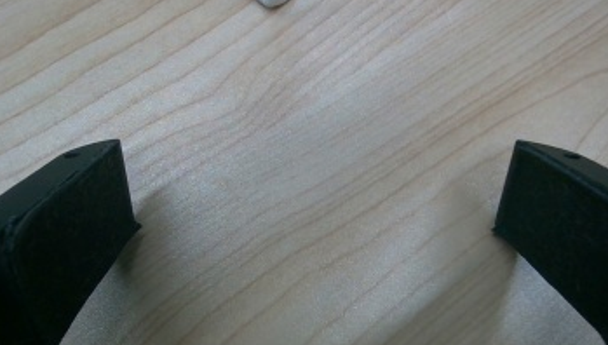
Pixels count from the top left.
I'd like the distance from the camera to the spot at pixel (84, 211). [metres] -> Somewhere near 0.069 m.
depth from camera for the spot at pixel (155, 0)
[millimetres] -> Approximately 128 mm.
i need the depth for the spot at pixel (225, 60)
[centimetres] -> About 12.1 cm.
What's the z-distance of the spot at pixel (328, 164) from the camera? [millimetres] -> It's 110 mm away.
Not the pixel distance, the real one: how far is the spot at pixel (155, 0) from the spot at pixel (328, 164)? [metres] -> Around 0.084 m, point to point.
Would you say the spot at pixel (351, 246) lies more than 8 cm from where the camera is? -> Yes.
